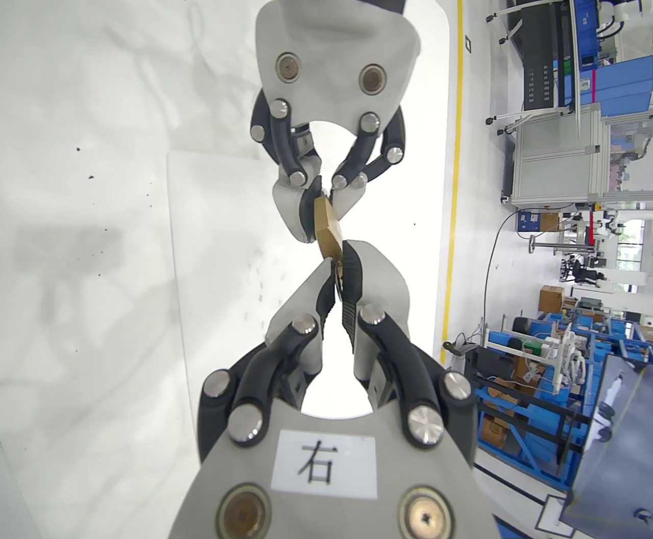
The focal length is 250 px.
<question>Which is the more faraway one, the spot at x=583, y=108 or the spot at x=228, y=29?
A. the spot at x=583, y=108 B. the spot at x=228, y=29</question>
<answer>A.</answer>
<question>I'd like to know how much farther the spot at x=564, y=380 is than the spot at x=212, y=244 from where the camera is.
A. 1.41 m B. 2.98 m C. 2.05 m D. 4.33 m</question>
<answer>C.</answer>
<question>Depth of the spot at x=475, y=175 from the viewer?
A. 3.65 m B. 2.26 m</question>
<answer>B.</answer>
